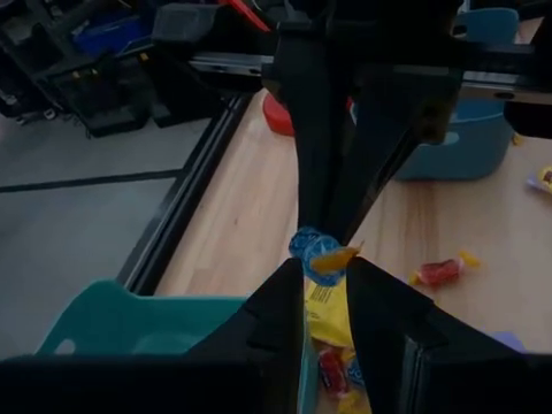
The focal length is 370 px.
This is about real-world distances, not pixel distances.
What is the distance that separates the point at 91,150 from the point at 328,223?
297.0cm

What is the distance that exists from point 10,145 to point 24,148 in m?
0.311

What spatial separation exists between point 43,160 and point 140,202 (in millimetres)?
1402

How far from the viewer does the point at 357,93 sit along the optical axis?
145 millimetres

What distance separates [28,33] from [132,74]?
1.398 m

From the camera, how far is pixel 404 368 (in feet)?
0.210

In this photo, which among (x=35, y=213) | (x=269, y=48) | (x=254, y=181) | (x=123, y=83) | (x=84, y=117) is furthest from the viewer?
(x=84, y=117)

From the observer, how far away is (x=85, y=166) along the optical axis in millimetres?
2599

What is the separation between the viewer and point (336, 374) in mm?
258

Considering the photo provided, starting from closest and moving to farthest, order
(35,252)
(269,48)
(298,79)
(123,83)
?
(298,79), (269,48), (35,252), (123,83)

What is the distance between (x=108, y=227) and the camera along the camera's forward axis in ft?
6.546

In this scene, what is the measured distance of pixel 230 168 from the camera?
0.498 meters

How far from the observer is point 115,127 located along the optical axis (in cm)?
275.6

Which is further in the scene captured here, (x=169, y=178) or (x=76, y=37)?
(x=76, y=37)

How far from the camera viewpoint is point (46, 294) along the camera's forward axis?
179.1cm

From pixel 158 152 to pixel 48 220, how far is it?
0.763 m

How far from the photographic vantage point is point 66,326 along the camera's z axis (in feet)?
0.966

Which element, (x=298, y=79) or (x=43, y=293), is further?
(x=43, y=293)

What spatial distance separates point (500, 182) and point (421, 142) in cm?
23.0

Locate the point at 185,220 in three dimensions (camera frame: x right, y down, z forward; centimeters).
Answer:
(-10.7, 1.6, 44.5)

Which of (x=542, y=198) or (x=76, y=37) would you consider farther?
(x=76, y=37)

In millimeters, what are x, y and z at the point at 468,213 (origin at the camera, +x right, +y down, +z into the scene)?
(170, 6, 323)

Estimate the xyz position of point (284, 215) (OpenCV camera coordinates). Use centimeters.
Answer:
(1.0, 0.9, 40.2)
